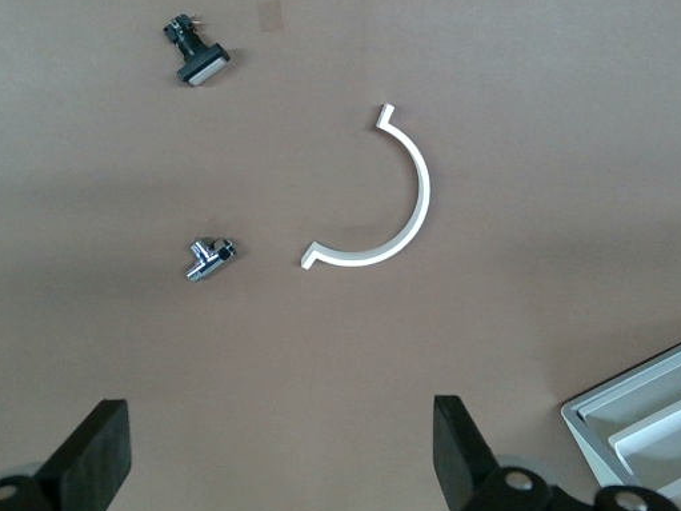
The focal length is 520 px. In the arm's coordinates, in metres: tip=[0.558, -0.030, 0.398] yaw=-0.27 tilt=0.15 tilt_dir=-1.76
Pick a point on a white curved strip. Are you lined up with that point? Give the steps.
White curved strip: pixel (424, 190)
Spot straight below the gripper: (301, 185)
Gap right in the image ≈ 0.130 m
Gap up in the image ≈ -0.005 m
Image right, in the arm's axes = (cos(yaw), sin(yaw)) = (cos(-0.27), sin(-0.27)) = (0.964, -0.267)
Image up, in the arm's axes = (-sin(yaw), cos(yaw)) = (0.267, 0.964)
Move = gap right × image right + gap up × image up = 0.130 × (0.964, -0.267) + (-0.005) × (0.267, 0.964) = (0.124, -0.040) m
New position = tip + move = (0.558, -0.030) + (0.124, -0.040) = (0.682, -0.070) m
Length of the move = √(0.124² + (-0.040)²) = 0.130 m
Lined up (within 0.02 m)? 0.130 ≥ 0.02, so no
